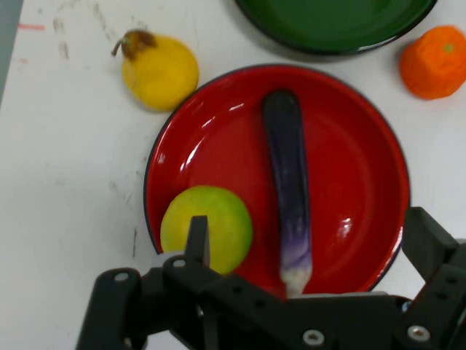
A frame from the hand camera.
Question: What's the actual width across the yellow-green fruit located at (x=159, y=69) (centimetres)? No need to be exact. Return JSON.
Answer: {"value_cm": 8}

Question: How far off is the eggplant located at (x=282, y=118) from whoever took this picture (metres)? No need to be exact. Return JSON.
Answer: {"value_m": 0.41}

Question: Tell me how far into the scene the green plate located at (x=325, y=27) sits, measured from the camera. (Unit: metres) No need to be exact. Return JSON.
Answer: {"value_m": 0.45}

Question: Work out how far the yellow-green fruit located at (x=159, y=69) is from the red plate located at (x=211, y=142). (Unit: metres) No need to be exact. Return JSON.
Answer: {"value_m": 0.09}

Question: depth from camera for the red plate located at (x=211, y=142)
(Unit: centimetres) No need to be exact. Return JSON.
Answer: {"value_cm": 44}

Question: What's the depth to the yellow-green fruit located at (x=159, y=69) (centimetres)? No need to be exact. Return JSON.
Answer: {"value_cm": 40}

